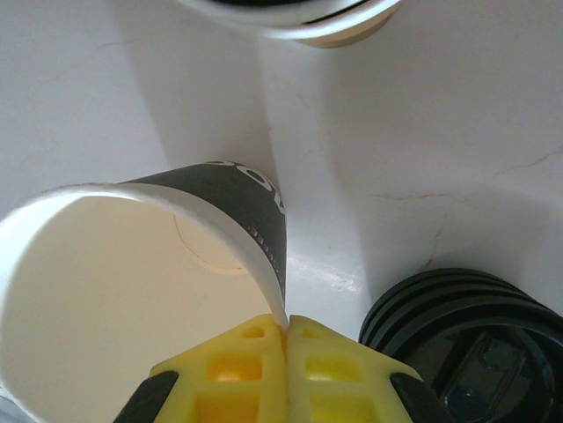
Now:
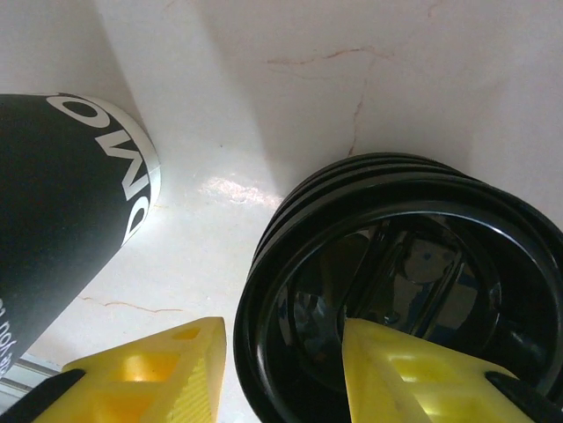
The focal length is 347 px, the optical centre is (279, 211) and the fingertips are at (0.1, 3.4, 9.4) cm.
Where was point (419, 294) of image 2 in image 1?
[493, 379]
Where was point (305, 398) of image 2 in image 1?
out of view
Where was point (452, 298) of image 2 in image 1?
[517, 383]
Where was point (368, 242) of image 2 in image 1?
[455, 337]
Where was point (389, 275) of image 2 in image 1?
[472, 363]
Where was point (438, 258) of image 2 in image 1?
[509, 354]
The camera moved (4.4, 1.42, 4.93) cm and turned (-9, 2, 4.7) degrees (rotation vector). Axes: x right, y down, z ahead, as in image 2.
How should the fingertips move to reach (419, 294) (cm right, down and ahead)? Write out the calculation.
In image 1: (493, 379)
Lens distortion: small
Without the rotation = (493, 379) rotated by (9, -2, -4.7) degrees = (475, 298)
Parallax in x = 475 − 419 = 56 px
Pixels from centre = 475 − 279 = 196 px
Depth = (focal length × move right − pixels from centre × move ahead) / parallax = (347 × 4.4 − 196 × 4.93) / 56 = (1526.8 − 966.28) / 56 = 560.52 / 56 = 10.0 cm
Right of the camera = (x − centre x) × depth / focal length = (419 − 279) × 10.0 / 347 = 4.0 cm
Down from the camera = (y − centre y) × depth / focal length = (294 − 211) × 10.0 / 347 = 2.4 cm
Offset = (right, down, depth) − fingertips = (4.0, 2.4, 10.0) − (0.1, 3.4, 9.4) = (3.9, -1.0, 0.6) cm
Is that point where the fingertips would close? maybe
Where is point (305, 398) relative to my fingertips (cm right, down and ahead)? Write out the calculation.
In image 1: out of view, so can't triangulate
Estimated depth ≈ 10.1 cm
Right of the camera = (x − centre x) × depth / focal length = (305 − 279) × 10.1 / 347 = 0.8 cm
Down from the camera = (y − centre y) × depth / focal length = (398 − 211) × 10.1 / 347 = 5.4 cm
Offset = (right, down, depth) − fingertips = (0.8, 5.4, 10.1) − (0.1, 3.4, 9.4) = (0.7, 2.0, 0.7) cm
Is that point where the fingertips would close? no
